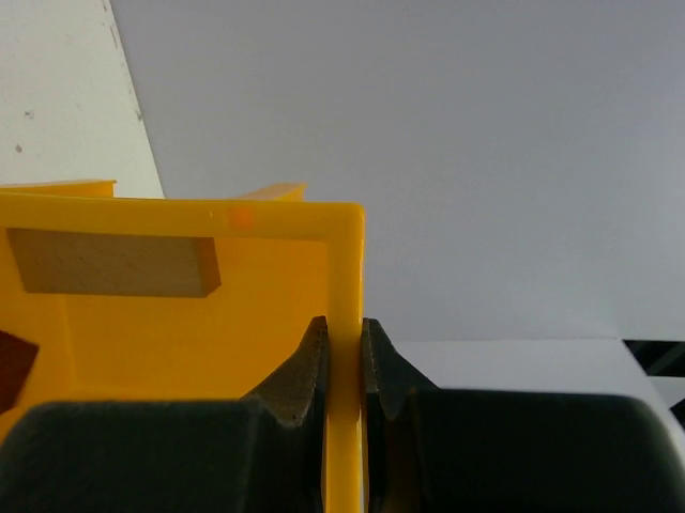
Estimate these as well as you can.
[request] Report the depth value at the spot at pixel column 532, row 220. [metres] No need to be exact.
[reply] Around 0.58 m.
[request] Distance between the spot at pixel column 187, row 208 and the spot at pixel column 463, row 176 please
[metres] No need to be exact.
[reply] I'd say 0.47 m.
[request] Depth check: which is nearer the camera, the spot at pixel column 463, row 176 or the spot at pixel column 466, row 408?
[reply] I'd say the spot at pixel column 466, row 408.
[request] Distance of the spot at pixel column 420, row 190 from the lens? [metres] No need to be exact.
[reply] Somewhere near 0.55 m.
[request] How far away from the viewer does the spot at pixel column 275, row 94 sit? [metres] No need to be exact.
[reply] 0.48 m.
[request] Let me know the depth of the spot at pixel column 652, row 126. [metres] No need to be exact.
[reply] 0.48 m.
[request] how about the spot at pixel column 187, row 208, is it farther than 0.2 m from the camera
Reply YES or NO.
[reply] NO
[request] Give the 3D distance separating the spot at pixel column 275, row 94 and the spot at pixel column 420, row 190. [metres] No need to be exact.
[reply] It comes to 0.21 m.
